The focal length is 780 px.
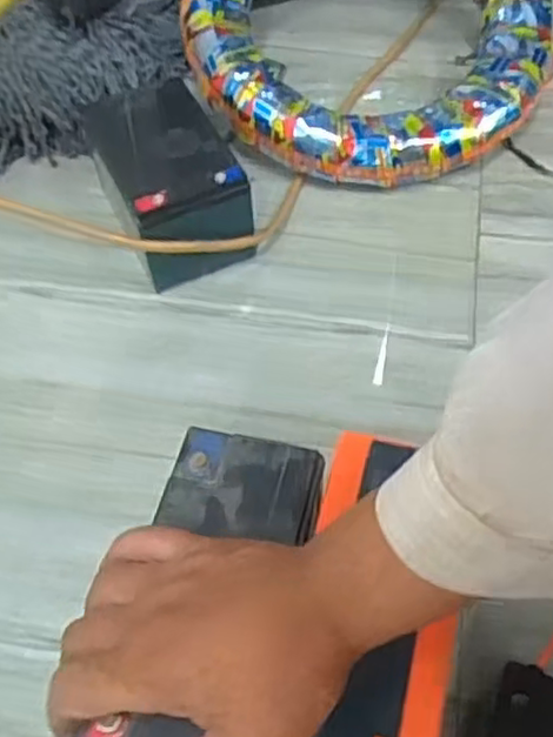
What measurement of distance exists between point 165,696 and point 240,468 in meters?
0.13

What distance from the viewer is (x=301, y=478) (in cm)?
41.2

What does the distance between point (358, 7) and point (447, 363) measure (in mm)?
553

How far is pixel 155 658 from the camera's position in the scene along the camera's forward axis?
320 mm

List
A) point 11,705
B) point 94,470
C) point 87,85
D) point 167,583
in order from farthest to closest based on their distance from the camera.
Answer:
1. point 87,85
2. point 94,470
3. point 11,705
4. point 167,583

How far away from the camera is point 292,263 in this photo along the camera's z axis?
2.399 ft

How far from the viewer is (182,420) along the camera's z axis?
0.64 metres

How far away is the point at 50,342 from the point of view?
69.2 centimetres

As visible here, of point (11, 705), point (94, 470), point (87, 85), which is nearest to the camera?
point (11, 705)

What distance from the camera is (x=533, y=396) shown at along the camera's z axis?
0.804 feet

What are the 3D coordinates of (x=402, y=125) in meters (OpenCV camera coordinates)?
(0.123, -0.237, 0.756)

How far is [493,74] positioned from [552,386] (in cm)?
63.9

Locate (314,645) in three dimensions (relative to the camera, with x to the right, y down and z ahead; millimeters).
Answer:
(15, 107, 299)

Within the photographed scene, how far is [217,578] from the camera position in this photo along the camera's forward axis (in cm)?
34.1

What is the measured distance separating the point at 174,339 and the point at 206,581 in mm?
370

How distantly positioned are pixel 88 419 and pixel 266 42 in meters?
0.53

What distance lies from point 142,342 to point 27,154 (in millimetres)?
275

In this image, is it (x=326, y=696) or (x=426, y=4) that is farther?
(x=426, y=4)

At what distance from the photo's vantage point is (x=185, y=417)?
0.64 meters

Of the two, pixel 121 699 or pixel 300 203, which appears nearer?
pixel 121 699

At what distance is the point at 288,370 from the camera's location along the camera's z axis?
67.1 cm

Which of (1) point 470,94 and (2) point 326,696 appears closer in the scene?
(2) point 326,696

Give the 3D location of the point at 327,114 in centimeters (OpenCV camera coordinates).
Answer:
(5.0, -24.7, 75.8)
